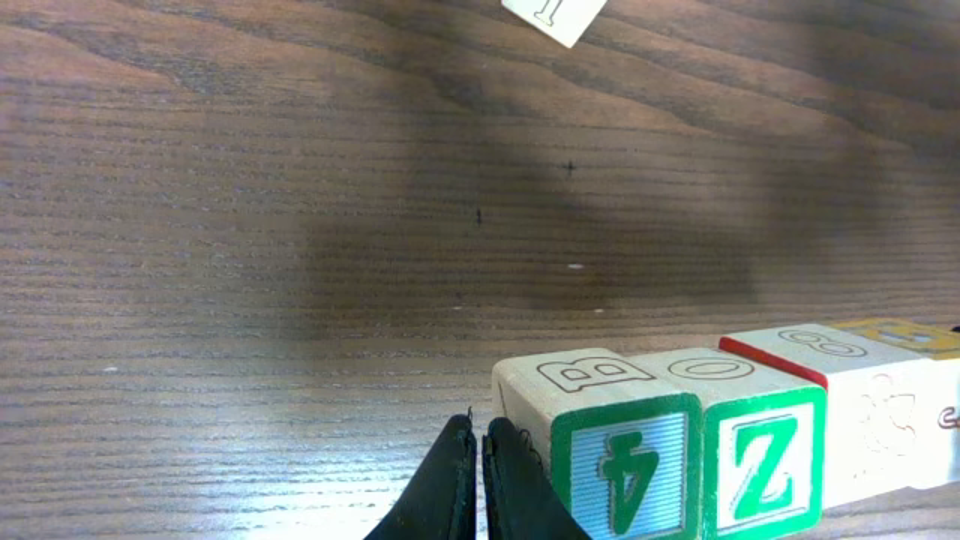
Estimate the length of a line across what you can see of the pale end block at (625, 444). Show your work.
True size ≈ 3.0 cm
Endpoints: (531, 444), (701, 444)
Size in the image = 701 - 531 = 170 px
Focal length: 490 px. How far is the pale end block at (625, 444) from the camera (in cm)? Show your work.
Distance from the camera = focal length * true size / size in the image = 490 * 3.0 / 170 = 8.6 cm
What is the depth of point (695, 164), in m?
0.19
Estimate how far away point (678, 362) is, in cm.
10.6
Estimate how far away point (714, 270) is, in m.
0.18
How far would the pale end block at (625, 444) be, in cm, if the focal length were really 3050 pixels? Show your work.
Distance from the camera = focal length * true size / size in the image = 3050 * 3.0 / 170 = 53.8 cm
